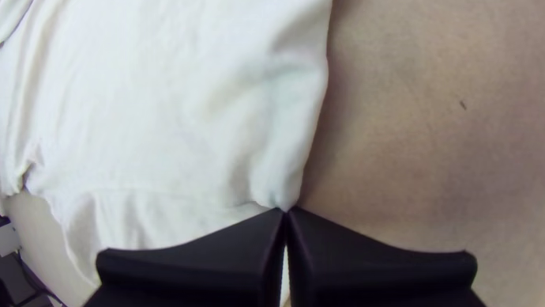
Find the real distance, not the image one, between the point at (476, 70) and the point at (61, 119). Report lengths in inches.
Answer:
approximately 10.3 inches
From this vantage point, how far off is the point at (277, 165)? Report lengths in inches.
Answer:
approximately 4.1 inches
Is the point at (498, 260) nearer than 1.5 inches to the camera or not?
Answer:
no
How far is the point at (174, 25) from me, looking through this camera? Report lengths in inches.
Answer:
approximately 4.5 inches
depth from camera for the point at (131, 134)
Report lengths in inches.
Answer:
approximately 5.4 inches
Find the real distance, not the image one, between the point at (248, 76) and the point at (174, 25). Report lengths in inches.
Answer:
approximately 2.0 inches
